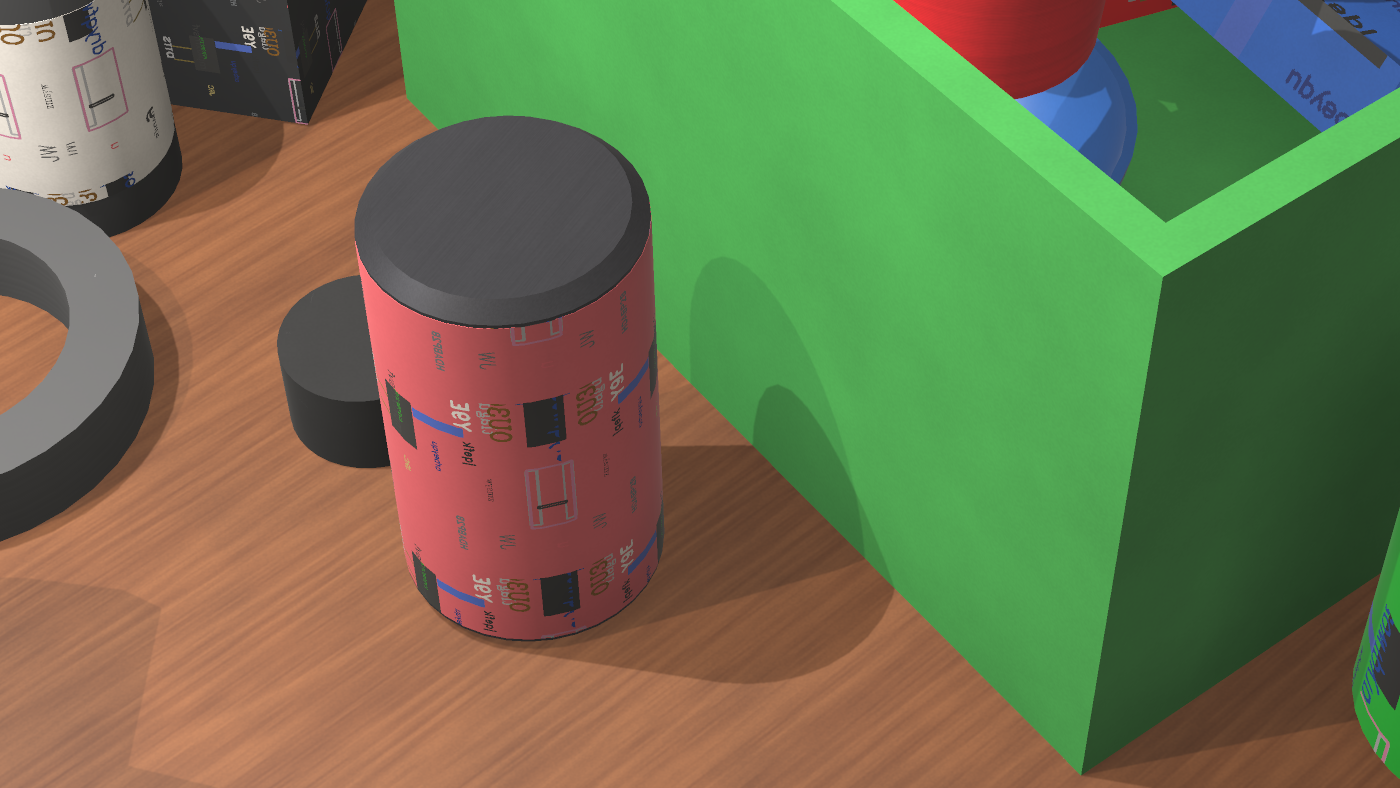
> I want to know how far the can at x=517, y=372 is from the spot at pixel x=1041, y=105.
23.7 cm.
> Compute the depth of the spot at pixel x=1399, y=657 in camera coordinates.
60.3 cm.
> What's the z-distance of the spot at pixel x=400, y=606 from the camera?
66.9 cm.
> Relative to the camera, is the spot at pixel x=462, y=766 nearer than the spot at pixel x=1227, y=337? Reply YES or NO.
NO.
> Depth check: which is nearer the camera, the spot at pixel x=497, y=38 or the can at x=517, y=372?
The can at x=517, y=372.
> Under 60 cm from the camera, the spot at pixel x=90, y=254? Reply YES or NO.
NO.
